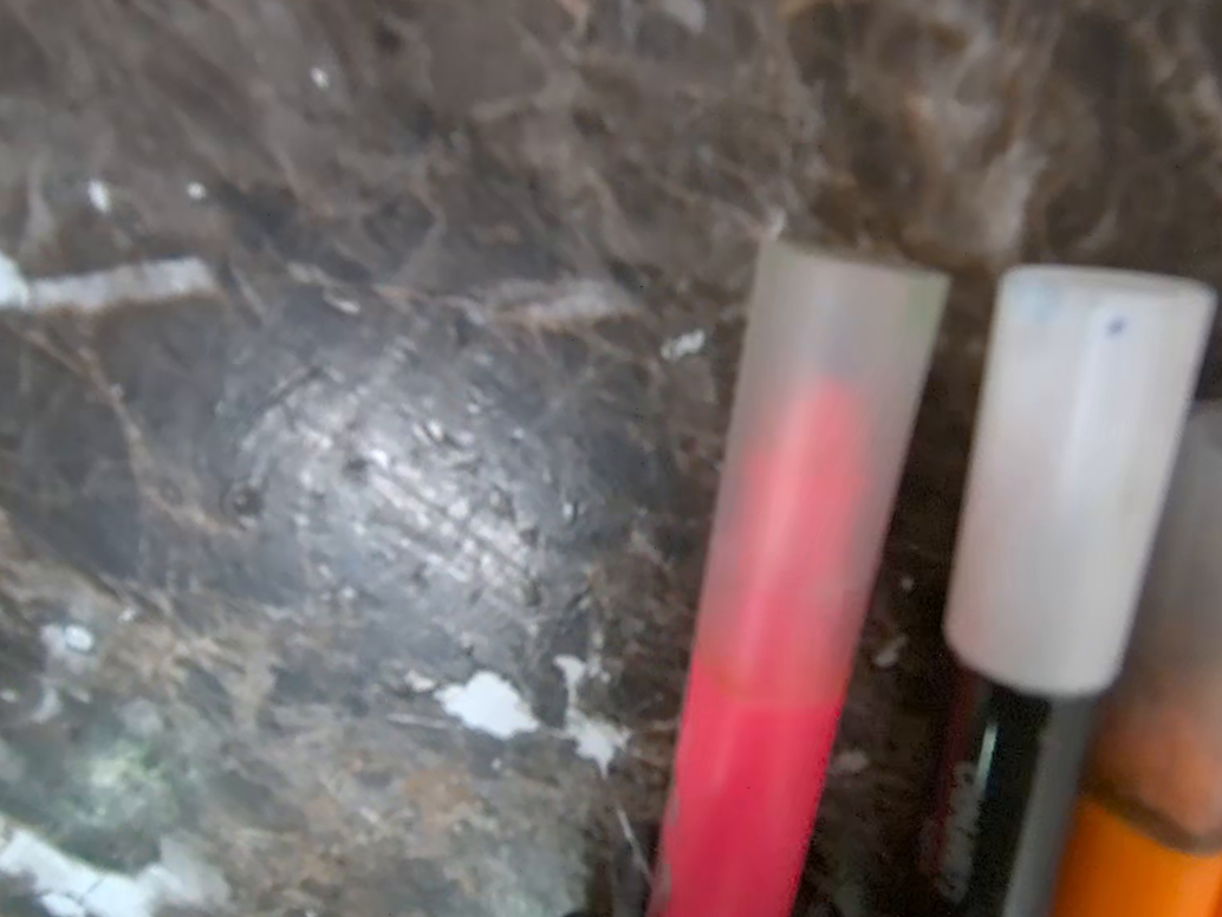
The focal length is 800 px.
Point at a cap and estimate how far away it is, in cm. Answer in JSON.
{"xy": [1098, 339], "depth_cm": 5.9}
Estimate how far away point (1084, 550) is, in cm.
6.5
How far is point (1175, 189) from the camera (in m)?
0.067
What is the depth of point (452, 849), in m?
0.097
